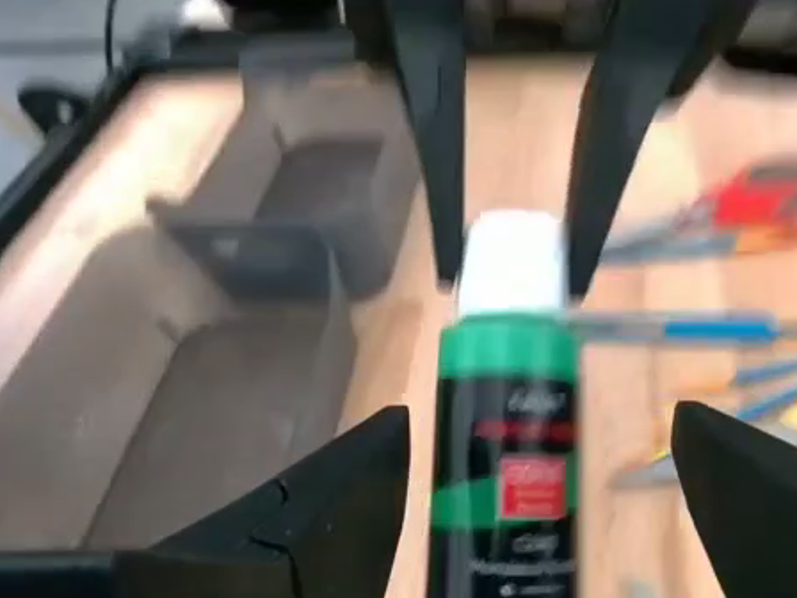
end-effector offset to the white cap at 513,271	Left 0.4 centimeters, up 2.3 centimeters, forward 2.5 centimeters.
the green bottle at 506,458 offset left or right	Left 0.6 centimeters.
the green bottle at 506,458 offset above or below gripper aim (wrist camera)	Down 0.7 centimeters.
